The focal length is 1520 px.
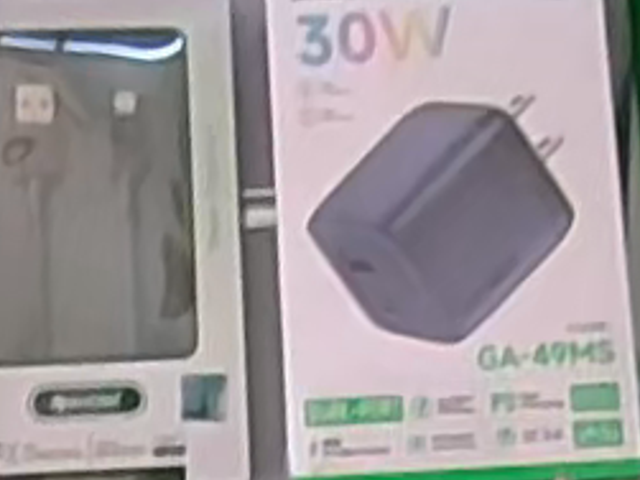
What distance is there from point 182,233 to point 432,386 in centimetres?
12.2

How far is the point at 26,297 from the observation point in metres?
0.479

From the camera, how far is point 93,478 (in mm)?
472

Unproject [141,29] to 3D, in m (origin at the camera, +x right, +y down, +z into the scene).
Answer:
(-0.058, -0.068, 0.487)

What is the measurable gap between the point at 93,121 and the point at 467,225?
0.145m

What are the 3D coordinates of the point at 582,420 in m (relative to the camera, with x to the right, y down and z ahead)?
(0.067, 0.046, 0.391)

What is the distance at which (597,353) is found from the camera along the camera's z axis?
393mm

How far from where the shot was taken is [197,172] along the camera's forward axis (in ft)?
1.586

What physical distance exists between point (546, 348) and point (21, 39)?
200mm

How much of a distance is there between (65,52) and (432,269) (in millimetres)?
157

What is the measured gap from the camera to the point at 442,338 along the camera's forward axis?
39.4cm

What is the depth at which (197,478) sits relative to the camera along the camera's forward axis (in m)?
0.478

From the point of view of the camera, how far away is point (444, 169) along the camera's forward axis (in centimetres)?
40.0

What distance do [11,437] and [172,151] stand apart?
0.103 m

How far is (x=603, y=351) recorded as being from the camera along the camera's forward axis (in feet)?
1.289

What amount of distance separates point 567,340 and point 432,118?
0.068 meters

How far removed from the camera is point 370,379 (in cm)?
39.2

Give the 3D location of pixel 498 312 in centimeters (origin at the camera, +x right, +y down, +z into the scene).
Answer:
(4.6, 1.9, 39.5)
